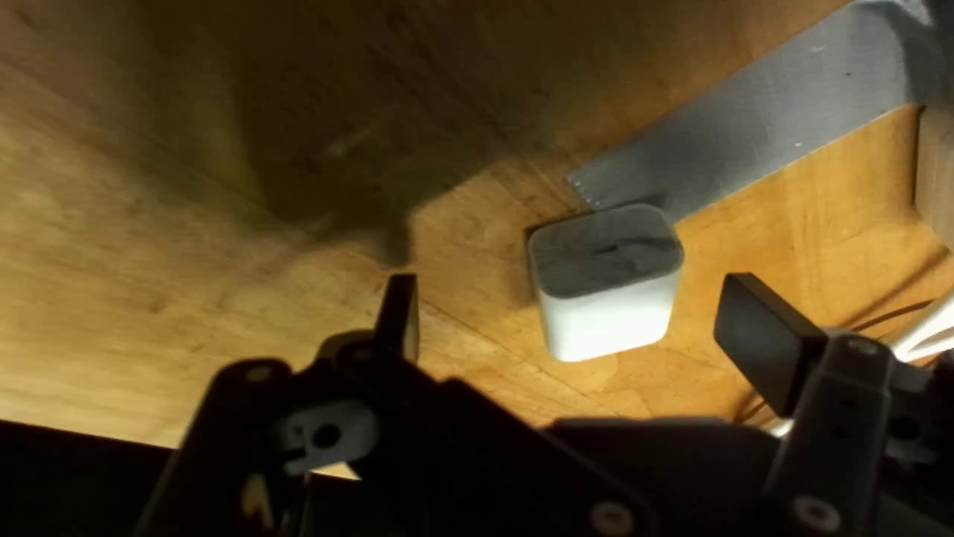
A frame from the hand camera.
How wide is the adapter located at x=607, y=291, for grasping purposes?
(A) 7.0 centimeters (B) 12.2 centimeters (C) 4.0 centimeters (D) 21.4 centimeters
C
